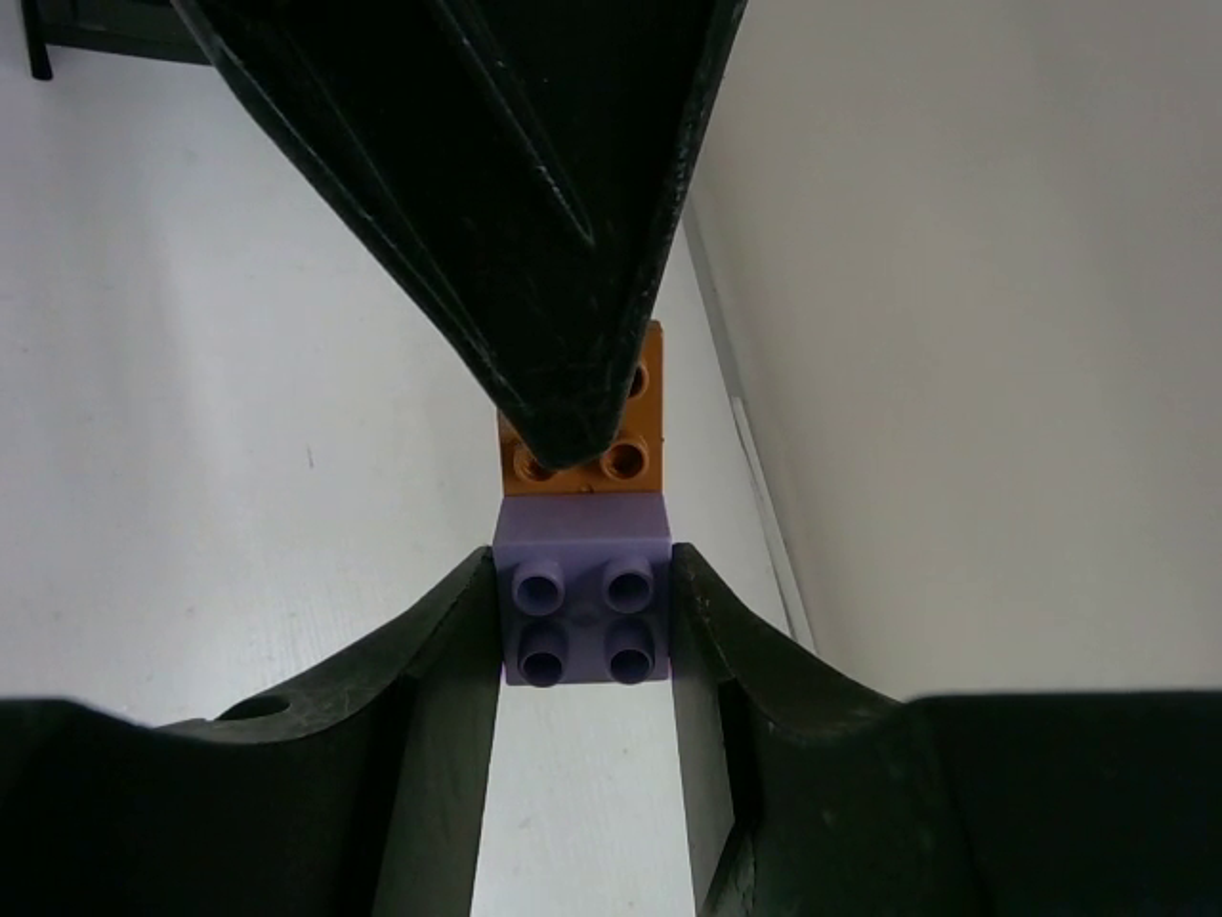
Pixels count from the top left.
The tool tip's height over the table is 232mm.
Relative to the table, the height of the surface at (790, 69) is 94mm.
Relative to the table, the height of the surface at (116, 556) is 0mm.
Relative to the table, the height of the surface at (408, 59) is 289mm.
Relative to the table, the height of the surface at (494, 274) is 273mm.
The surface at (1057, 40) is 235mm above the table.
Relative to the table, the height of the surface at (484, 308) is 270mm.
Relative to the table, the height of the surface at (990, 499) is 138mm.
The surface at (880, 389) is 90mm above the table.
